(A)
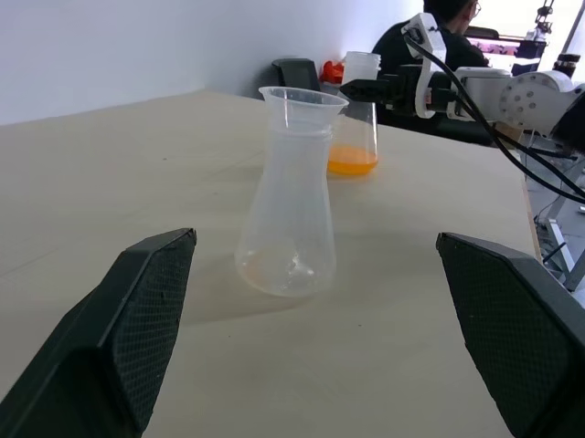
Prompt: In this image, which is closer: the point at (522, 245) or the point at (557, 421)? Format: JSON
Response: {"estimate": "point at (557, 421)"}

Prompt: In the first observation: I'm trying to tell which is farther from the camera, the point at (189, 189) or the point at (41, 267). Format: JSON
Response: {"estimate": "point at (189, 189)"}

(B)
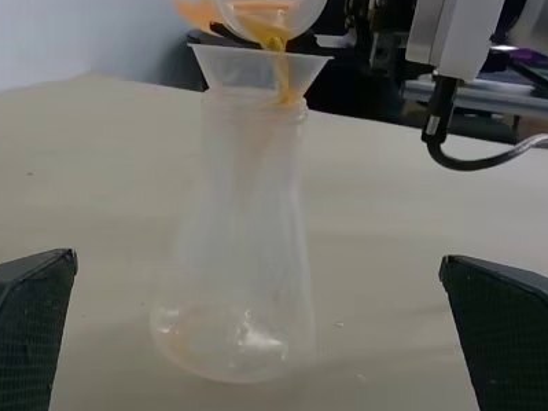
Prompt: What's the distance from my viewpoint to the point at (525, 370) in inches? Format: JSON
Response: {"estimate_in": 3.1}

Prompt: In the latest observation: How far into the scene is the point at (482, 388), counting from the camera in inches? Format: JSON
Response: {"estimate_in": 3.5}

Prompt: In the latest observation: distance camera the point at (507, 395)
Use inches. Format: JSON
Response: {"estimate_in": 3.2}

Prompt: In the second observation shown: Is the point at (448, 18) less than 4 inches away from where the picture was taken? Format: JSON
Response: {"estimate": false}

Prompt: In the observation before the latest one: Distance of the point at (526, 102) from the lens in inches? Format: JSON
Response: {"estimate_in": 14.3}

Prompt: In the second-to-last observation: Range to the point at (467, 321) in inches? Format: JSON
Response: {"estimate_in": 3.4}

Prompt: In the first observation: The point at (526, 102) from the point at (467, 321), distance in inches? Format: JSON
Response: {"estimate_in": 14.6}

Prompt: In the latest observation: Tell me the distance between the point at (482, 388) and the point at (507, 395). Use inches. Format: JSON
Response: {"estimate_in": 0.3}

